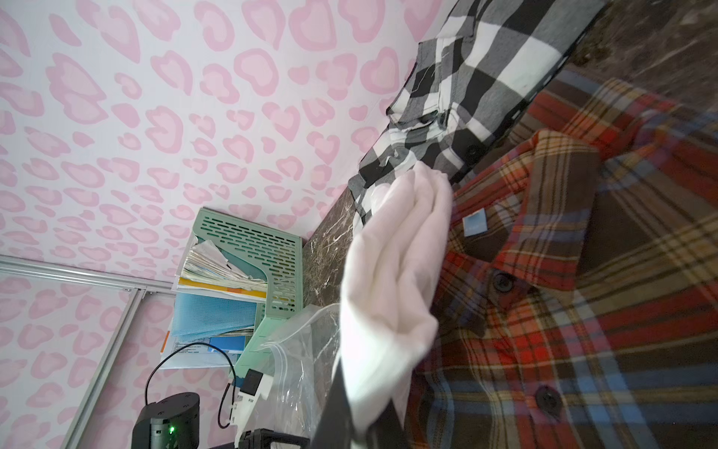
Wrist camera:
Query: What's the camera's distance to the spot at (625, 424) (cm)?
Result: Approximately 12.5 cm
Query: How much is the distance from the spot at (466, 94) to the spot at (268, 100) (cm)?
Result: Approximately 34.8 cm
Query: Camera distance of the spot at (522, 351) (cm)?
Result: Approximately 17.0 cm
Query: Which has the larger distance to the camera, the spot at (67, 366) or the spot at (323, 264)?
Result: The spot at (67, 366)
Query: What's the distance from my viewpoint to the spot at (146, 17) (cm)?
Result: Approximately 37.0 cm
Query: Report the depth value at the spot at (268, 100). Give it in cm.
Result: Approximately 46.5 cm
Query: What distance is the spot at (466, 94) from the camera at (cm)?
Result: Approximately 28.6 cm
